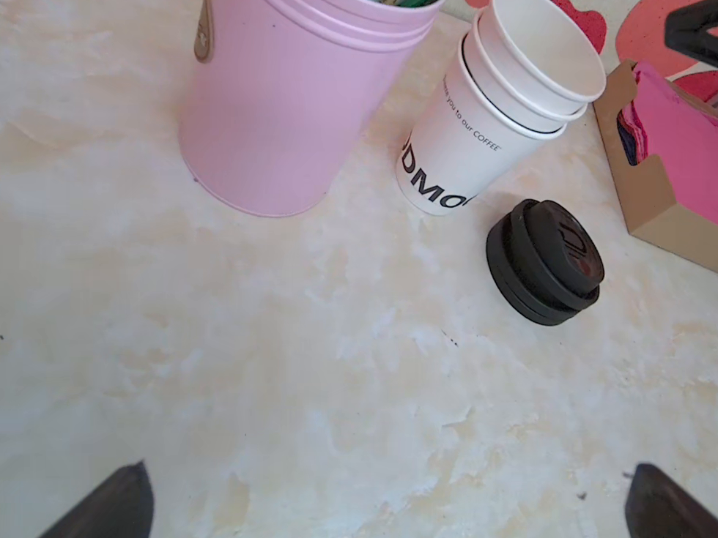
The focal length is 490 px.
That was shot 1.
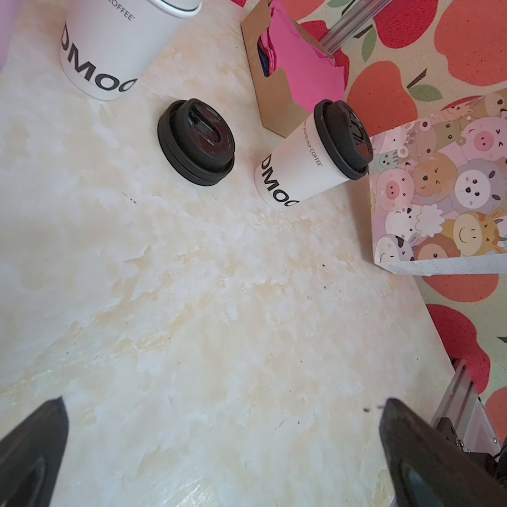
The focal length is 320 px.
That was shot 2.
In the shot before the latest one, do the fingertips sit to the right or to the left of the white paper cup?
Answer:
Left
